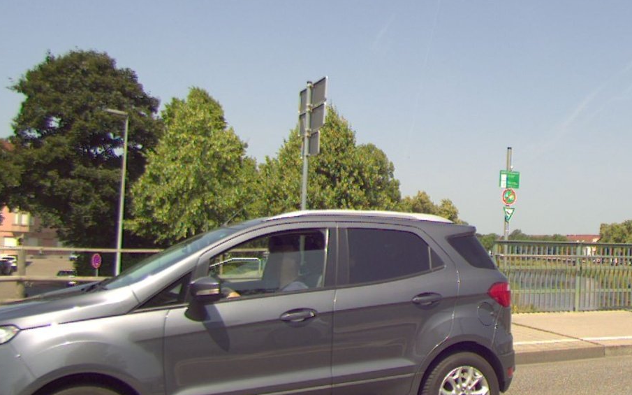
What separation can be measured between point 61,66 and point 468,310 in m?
40.1

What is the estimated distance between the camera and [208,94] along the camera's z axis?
2512 inches

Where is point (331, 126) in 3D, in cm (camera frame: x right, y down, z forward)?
(84, -324, 3337)

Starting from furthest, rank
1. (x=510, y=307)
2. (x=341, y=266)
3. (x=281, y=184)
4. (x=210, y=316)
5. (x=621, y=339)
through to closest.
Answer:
(x=281, y=184), (x=621, y=339), (x=341, y=266), (x=510, y=307), (x=210, y=316)

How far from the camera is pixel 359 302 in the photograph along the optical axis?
4.66 meters

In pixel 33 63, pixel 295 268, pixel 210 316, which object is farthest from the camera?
pixel 33 63

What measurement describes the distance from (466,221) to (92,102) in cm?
3707

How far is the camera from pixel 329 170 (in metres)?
33.5

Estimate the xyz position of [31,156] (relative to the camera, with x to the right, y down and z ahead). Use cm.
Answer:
(-1470, -198, 3914)

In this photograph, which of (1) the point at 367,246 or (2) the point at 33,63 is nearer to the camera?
(1) the point at 367,246

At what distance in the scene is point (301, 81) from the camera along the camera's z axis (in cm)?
1096

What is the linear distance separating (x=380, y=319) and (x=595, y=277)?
951 cm

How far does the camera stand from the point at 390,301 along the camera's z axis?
4.75 meters

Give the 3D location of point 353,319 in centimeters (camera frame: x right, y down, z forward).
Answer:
(26, 79, 463)

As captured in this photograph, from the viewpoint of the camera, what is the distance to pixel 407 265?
5087 millimetres

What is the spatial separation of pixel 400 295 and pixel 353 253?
69 cm

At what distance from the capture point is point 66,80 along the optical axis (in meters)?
40.5

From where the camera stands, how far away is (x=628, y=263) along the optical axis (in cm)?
1307

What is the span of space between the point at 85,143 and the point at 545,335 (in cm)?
4087

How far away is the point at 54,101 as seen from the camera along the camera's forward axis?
39665 millimetres

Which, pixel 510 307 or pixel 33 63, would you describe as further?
pixel 33 63

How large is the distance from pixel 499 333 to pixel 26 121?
1641 inches
